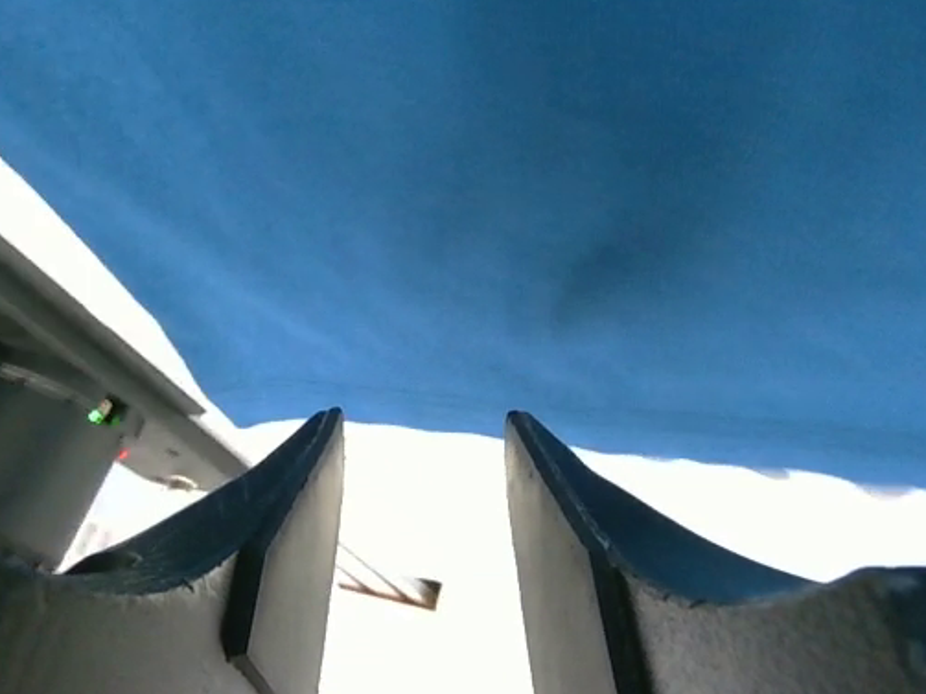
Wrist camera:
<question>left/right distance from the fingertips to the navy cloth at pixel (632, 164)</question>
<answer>Right 33 mm.</answer>
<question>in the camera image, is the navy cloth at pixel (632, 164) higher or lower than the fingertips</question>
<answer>Higher.</answer>
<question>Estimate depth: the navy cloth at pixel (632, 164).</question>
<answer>~114 mm.</answer>
